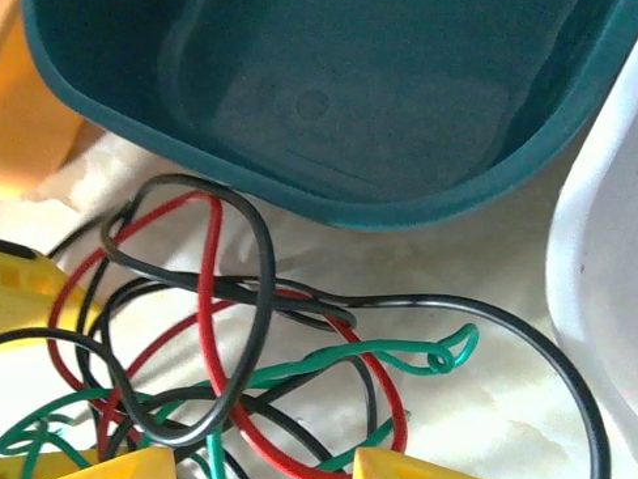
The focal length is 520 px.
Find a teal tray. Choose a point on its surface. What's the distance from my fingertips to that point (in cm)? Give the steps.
Where the fingertips would meet: at (265, 473), depth ≈ 9.3 cm
Teal tray: at (361, 93), depth ≈ 18.2 cm
Forward = object depth − fingertip depth = 18.2 − 9.3 = 8.9 cm
Right of the fingertips ≈ 3.5 cm
Down from the fingertips ≈ -10.1 cm
Total distance = √(forward² + right² + down²) = √(8.9² + 3.5² + (-10.1)²) = 13.9 cm
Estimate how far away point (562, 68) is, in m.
0.14
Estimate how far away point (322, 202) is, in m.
0.12
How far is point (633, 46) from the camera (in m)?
0.10
